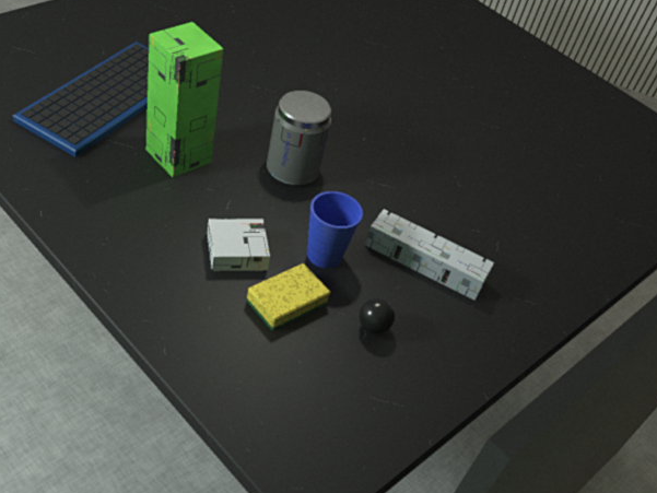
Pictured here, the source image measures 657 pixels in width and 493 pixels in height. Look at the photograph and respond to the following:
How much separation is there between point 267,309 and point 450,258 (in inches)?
11.39

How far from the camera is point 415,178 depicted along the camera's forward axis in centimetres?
137.0

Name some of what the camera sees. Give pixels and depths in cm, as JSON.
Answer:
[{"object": "keyboard", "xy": [92, 102], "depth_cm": 132.7}, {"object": "box", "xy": [429, 254], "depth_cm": 118.8}, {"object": "cup", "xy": [331, 237], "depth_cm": 113.2}]

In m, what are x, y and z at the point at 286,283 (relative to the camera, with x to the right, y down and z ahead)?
(-0.057, 0.051, 1.116)

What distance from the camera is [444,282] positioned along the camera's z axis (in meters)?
1.205

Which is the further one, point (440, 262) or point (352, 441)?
point (440, 262)

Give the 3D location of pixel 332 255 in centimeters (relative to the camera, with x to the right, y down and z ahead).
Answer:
(0.6, 1.3, 116.4)

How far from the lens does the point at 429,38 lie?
1.694 meters

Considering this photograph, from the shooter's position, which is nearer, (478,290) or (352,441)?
(352,441)

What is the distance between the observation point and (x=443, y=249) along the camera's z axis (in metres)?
1.200

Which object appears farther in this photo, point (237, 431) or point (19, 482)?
point (19, 482)

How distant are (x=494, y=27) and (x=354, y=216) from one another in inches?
31.76

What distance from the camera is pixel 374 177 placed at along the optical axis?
1352 millimetres

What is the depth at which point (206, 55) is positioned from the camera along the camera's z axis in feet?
3.744

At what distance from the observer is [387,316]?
42.86 inches

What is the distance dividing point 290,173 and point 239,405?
421mm

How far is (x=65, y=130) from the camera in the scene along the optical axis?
4.154 ft

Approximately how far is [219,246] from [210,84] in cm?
24.1
